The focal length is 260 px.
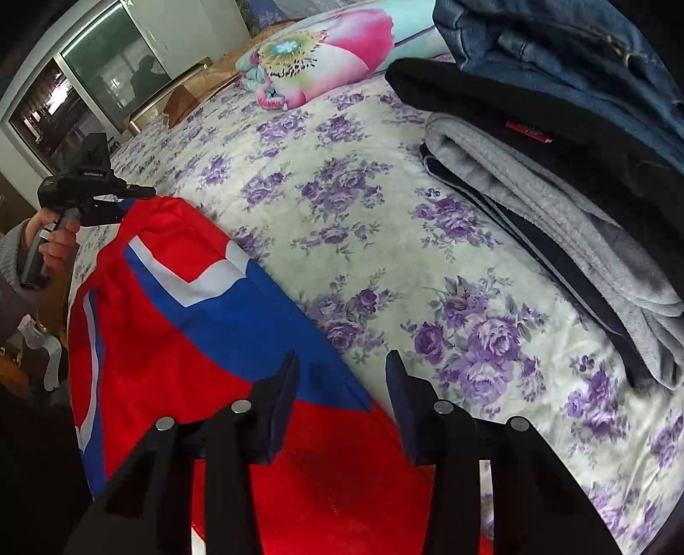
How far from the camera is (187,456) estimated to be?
0.200 feet

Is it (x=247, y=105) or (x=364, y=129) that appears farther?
(x=247, y=105)

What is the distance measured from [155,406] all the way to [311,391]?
13.1 cm

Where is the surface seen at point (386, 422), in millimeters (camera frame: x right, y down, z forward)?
(21, 67, 120)

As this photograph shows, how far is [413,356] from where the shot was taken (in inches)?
5.18

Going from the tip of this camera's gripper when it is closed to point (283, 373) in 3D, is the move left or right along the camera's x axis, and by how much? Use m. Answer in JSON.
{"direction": "left", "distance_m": 0.025}

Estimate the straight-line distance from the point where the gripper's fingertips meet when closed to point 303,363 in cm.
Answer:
3.0

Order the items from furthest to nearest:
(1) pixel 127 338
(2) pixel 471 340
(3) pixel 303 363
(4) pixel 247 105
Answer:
(4) pixel 247 105, (1) pixel 127 338, (3) pixel 303 363, (2) pixel 471 340

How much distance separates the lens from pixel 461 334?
0.422 feet

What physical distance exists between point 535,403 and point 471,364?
4.4 centimetres

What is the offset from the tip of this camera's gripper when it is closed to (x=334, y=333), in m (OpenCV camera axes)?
(-0.007, -0.012, 0.022)

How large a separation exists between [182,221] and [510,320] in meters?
0.31

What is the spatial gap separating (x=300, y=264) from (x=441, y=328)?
0.336 ft

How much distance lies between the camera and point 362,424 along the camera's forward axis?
12.2 centimetres

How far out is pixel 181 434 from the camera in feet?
0.21

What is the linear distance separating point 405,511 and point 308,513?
5.0 centimetres

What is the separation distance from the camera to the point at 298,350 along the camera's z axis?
5.91 inches

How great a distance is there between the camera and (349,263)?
0.17 metres

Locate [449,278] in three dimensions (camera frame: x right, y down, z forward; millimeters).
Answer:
(61, -7, 145)

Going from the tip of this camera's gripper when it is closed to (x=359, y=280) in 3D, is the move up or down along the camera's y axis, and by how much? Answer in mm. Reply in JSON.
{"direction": "up", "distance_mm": 43}

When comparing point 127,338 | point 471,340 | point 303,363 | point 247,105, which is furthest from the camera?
point 247,105

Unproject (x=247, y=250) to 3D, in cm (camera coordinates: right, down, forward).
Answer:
(-7.9, -3.3, 20.4)

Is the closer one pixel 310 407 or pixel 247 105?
pixel 310 407

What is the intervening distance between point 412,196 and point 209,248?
0.18 meters

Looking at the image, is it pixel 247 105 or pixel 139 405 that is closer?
pixel 139 405

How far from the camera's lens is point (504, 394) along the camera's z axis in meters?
0.11

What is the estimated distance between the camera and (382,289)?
0.15m
